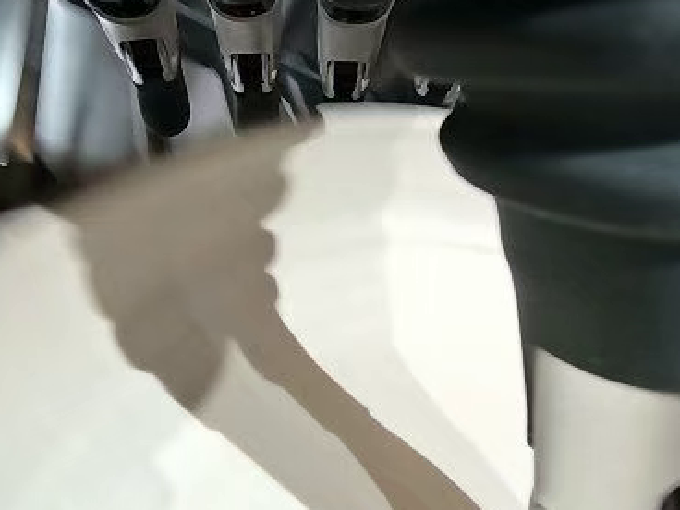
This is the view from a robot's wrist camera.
1. Of the two, the point at (x=577, y=152) and the point at (x=588, y=466), which is closest to the camera?
The point at (x=577, y=152)
2. Measure how far the point at (x=69, y=485) and the point at (x=54, y=485) are from each other. In mm, please. No need to be exact.
4 mm
3. Please estimate how far the point at (x=605, y=451) lies from the point at (x=577, y=152). In mm, please. No need to be exact.
41 mm
4. From where this photo was taken, how far away is the point at (x=54, y=485) in mm? No need to be exact.
141 mm
5. Give the depth of the point at (x=601, y=217) relative to the camera. In mm, please. No need to be exact.
61 mm
